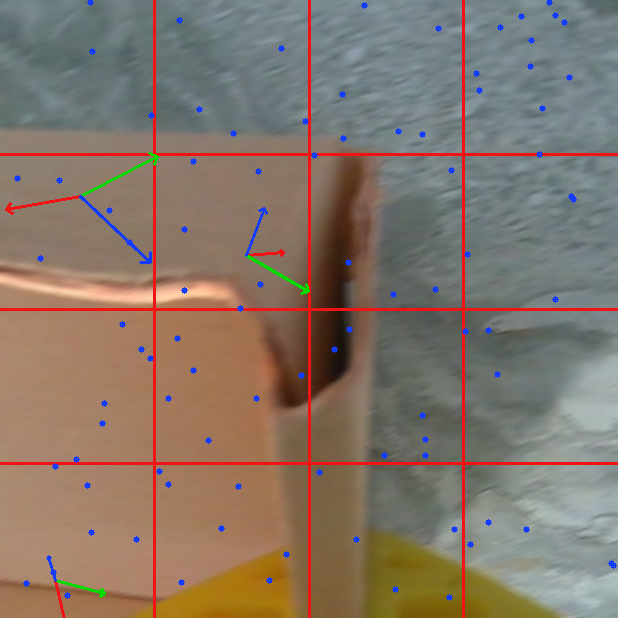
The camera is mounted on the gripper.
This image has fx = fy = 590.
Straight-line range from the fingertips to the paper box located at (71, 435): 52 millimetres.
